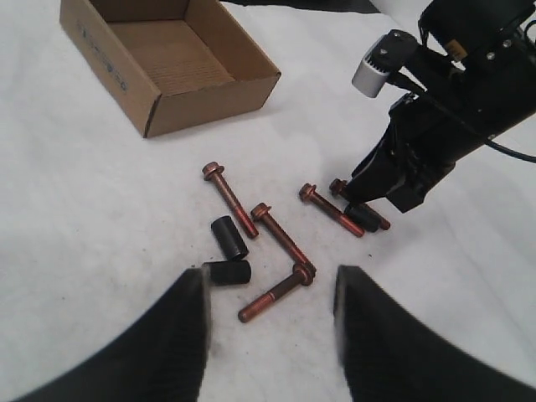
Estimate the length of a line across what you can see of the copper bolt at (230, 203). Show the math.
Real span ≈ 6.7 cm
Edges: (209, 163), (246, 233)
Apparent span = √((246 − 209)² + (233 − 163)²) = 79 px
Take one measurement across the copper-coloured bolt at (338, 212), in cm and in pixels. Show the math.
Real span ≈ 7.1 cm
Edges: (301, 188), (364, 229)
Apparent span = √((364 − 301)² + (229 − 188)²) = 75 px
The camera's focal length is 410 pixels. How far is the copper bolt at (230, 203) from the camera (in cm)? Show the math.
Distance from the camera = focal length × real span ÷ apparent span = 410 × 6.7 ÷ 79 = 34.8 cm
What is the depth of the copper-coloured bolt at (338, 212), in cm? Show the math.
Distance from the camera = focal length × real span ÷ apparent span = 410 × 7.1 ÷ 75 = 38.8 cm
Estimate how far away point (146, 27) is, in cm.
44.9
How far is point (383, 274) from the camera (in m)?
0.382
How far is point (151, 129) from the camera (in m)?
0.347
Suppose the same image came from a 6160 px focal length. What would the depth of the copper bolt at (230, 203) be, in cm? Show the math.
Distance from the camera = focal length × real span ÷ apparent span = 6160 × 6.7 ÷ 79 = 522.4 cm
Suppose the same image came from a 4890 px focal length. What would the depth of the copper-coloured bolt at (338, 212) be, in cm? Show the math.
Distance from the camera = focal length × real span ÷ apparent span = 4890 × 7.1 ÷ 75 = 462.9 cm
